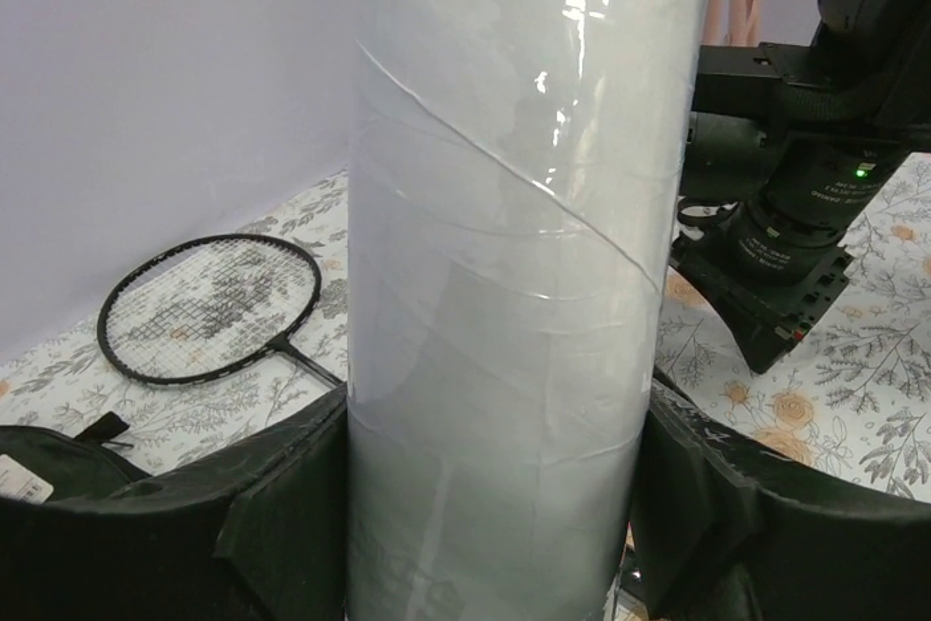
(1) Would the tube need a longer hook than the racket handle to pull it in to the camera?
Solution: No.
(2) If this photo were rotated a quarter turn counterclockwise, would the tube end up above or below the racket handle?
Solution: Above.
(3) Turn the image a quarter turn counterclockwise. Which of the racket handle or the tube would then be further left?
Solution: The tube.
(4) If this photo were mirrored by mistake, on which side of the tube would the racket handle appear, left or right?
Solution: Right.
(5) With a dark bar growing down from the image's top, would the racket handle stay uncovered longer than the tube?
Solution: Yes.
